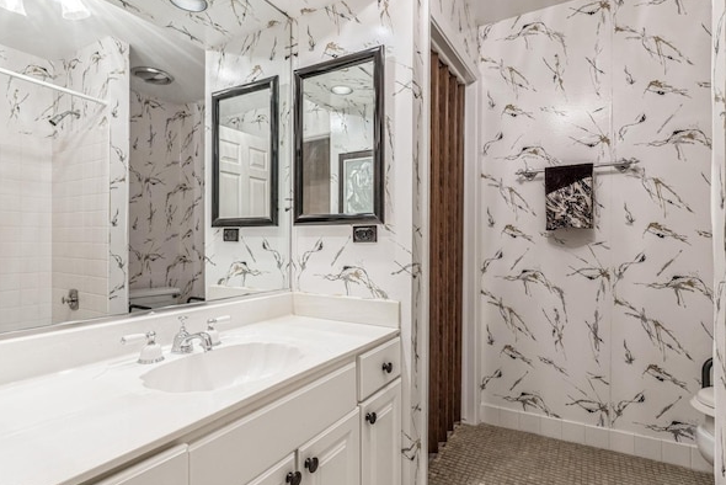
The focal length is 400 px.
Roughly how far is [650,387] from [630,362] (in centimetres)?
14

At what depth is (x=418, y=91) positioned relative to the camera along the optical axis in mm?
1662

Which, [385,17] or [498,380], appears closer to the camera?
[385,17]

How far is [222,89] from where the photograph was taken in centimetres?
168

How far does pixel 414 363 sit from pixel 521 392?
1.13 m

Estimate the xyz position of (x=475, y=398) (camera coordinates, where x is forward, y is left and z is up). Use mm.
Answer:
(2458, -695, -958)

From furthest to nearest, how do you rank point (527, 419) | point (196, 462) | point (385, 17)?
point (527, 419) → point (385, 17) → point (196, 462)

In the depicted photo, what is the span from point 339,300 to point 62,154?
108 centimetres

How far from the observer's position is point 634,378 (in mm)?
2099

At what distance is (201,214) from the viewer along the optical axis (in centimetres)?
157

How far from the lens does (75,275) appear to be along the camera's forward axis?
1.17 meters

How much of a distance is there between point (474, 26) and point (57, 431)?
8.80ft

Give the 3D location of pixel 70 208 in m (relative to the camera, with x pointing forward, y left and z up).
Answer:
(1.16, 0.84, 0.10)

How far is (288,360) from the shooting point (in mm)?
1316

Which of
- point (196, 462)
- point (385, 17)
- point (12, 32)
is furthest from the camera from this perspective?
point (385, 17)

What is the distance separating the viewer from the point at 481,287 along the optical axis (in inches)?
99.1

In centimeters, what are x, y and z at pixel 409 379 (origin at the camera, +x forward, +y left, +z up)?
(162, -19, -56)

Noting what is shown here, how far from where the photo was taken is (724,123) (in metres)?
0.96

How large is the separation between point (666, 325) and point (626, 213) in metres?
0.60

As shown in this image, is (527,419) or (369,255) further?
(527,419)

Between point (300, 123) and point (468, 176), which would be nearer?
point (300, 123)

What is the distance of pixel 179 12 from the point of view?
149cm

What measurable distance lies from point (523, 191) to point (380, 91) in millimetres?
1191
